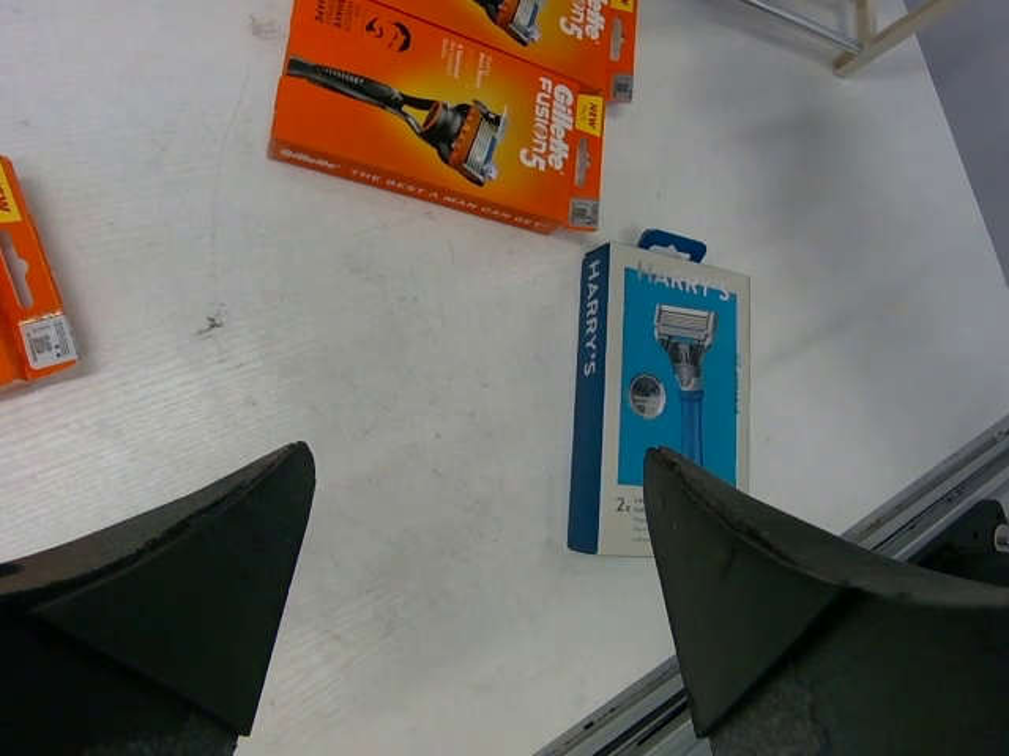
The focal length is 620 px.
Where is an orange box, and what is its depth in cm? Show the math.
Location: (394, 103)
Opposite edges: (284, 69), (602, 158)
Span in the image = sqrt((602 - 284)^2 + (158 - 69)^2) = 330 px
Physical span ≈ 19.6 cm
Depth = focal length * physical span / span in the image = 620 * 19.6 / 330 = 36.8 cm
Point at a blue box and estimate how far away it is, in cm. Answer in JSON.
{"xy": [664, 323], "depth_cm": 38.8}
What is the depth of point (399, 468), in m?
0.343
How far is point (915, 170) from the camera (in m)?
0.577
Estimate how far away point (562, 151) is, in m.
0.385
